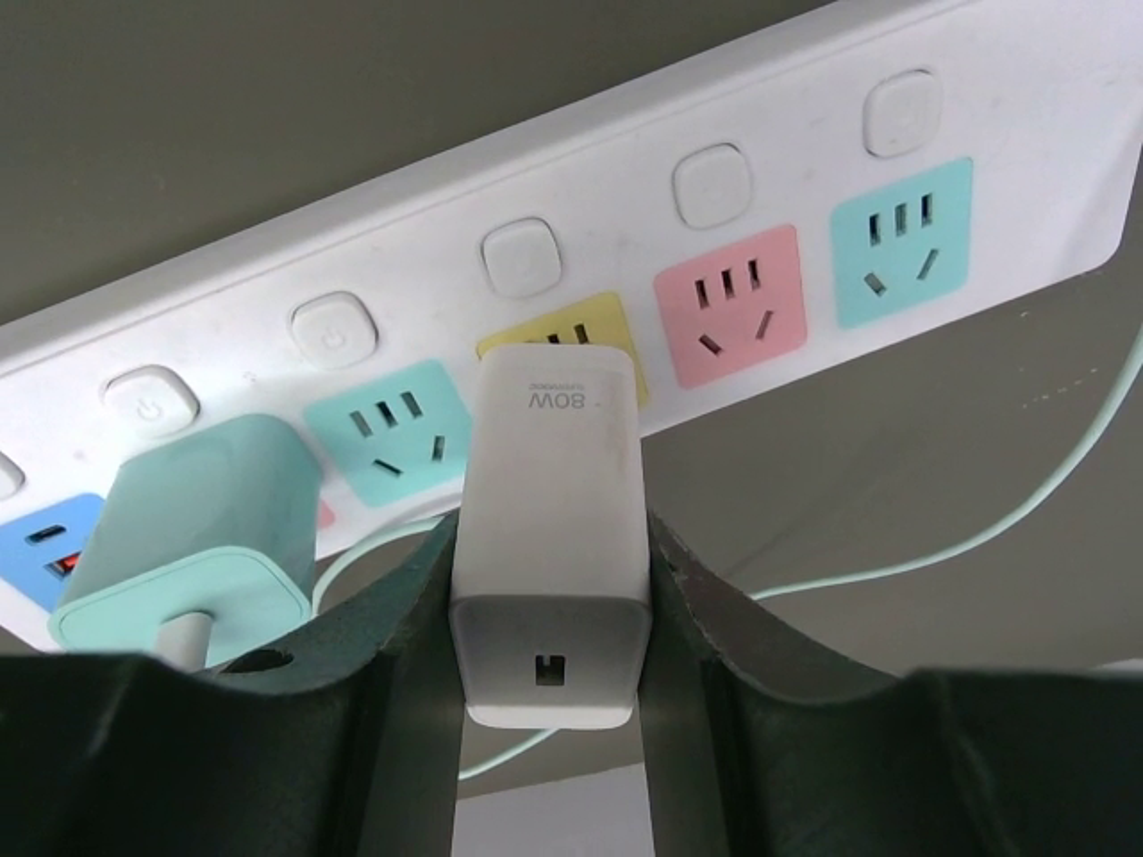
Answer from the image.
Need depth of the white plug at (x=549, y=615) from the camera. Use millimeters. 110 millimeters.
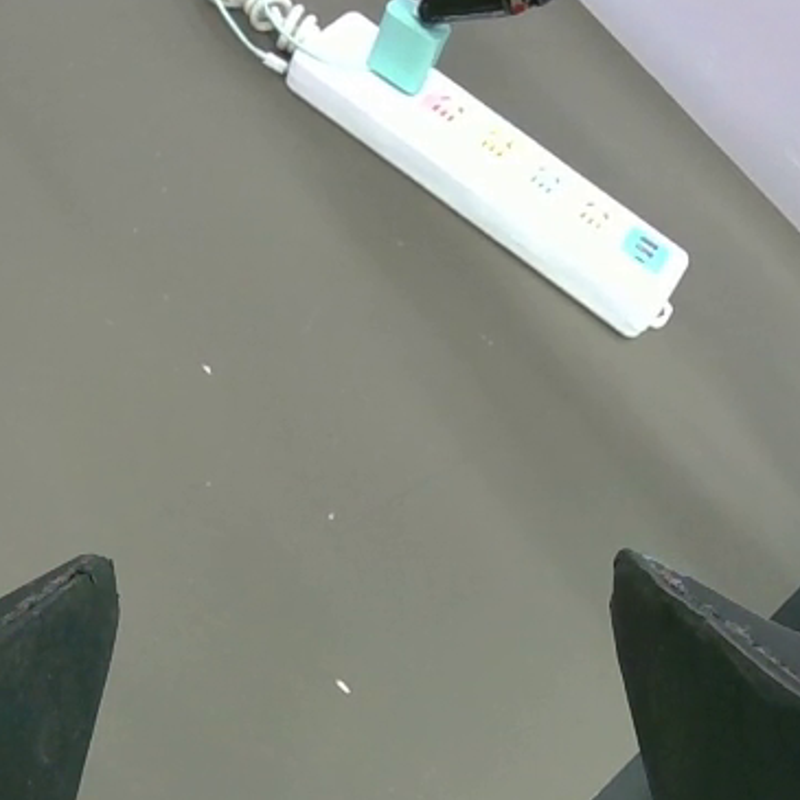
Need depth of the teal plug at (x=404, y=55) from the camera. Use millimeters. 571 millimeters.
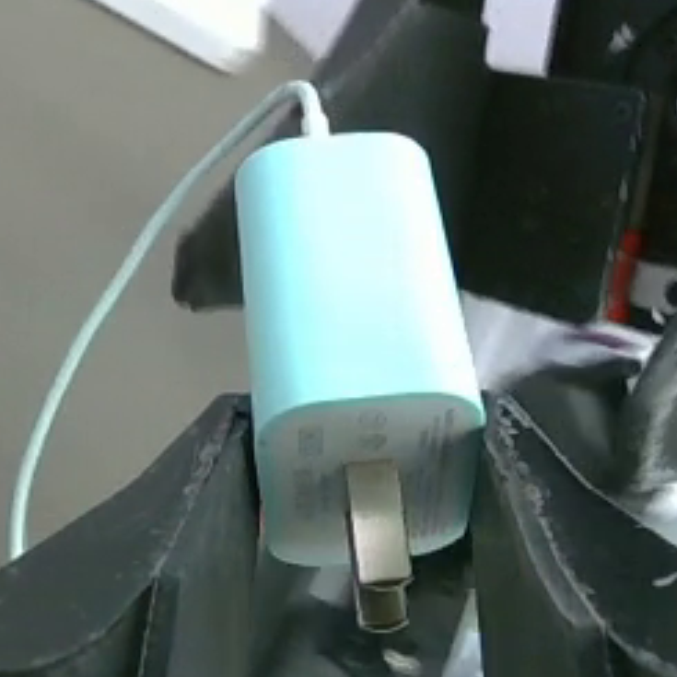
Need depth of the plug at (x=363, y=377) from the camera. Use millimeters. 124 millimeters.
